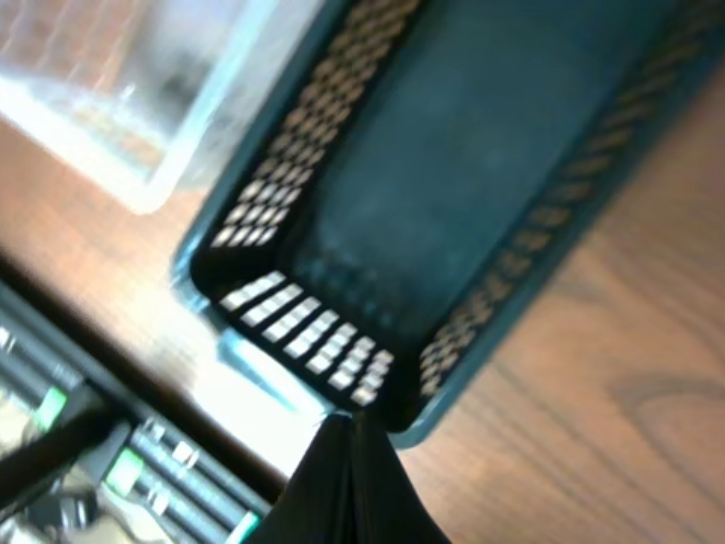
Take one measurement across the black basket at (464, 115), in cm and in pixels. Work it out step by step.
Actual size ≈ 13.1 cm
Edge pixels: (306, 38), (572, 243)
Apparent size = √((572 − 306)² + (243 − 38)²) = 336 px
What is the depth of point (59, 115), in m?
0.23
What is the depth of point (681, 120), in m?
0.24
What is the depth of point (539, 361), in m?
0.27
